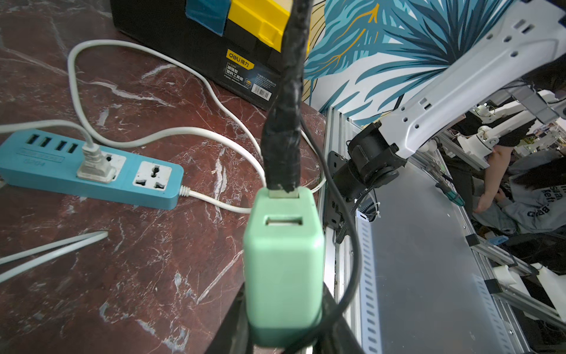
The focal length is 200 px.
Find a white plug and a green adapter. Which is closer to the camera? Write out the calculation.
White plug: pixel (97, 170), depth: about 20.5 cm
Green adapter: pixel (284, 236), depth: about 5.8 cm
Compare the depths: 5.8 < 20.5
Closer to the camera: green adapter
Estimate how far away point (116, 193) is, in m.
0.225
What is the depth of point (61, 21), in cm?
33.2
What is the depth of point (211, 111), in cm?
38.8
